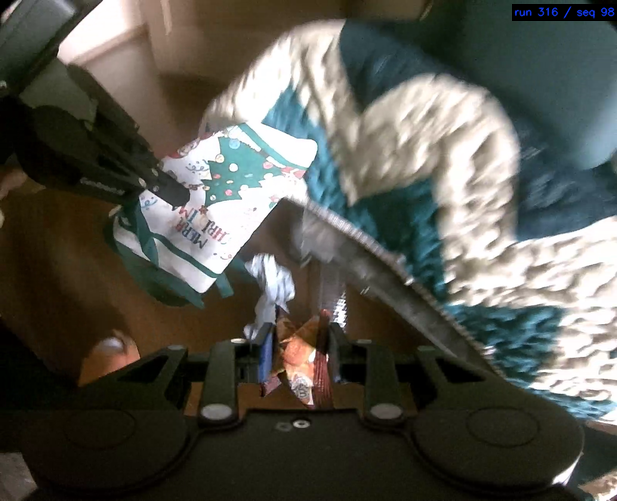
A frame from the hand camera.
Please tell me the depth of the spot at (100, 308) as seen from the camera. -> 0.462 m or so.
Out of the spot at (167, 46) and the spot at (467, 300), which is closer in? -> Should be the spot at (467, 300).
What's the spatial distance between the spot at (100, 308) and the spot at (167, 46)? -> About 0.954 m apart.
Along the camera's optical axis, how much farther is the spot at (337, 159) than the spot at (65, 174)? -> Just about 0.129 m.
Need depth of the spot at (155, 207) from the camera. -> Roughly 0.232 m.
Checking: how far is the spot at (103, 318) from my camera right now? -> It's about 0.453 m away.
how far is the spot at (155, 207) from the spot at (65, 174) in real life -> Just about 0.118 m.
